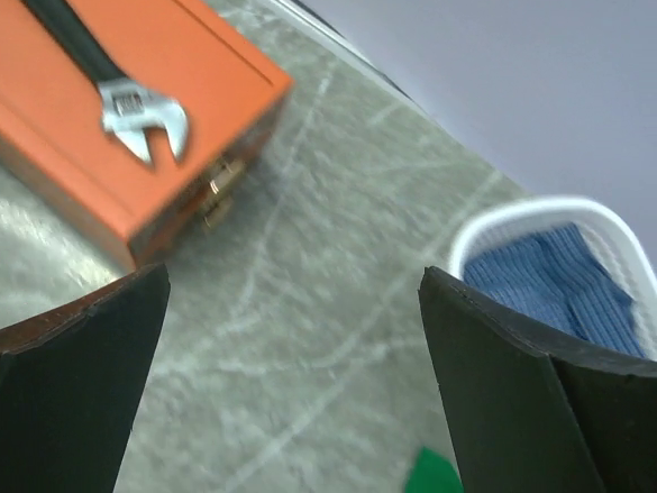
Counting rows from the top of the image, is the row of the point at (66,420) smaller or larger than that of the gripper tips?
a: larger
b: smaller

a

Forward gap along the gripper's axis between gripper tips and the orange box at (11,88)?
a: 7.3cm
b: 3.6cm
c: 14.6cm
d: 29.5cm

c

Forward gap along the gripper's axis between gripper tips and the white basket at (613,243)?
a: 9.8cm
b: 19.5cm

b

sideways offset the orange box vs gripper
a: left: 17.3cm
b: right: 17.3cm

a

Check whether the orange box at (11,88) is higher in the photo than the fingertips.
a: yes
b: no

a

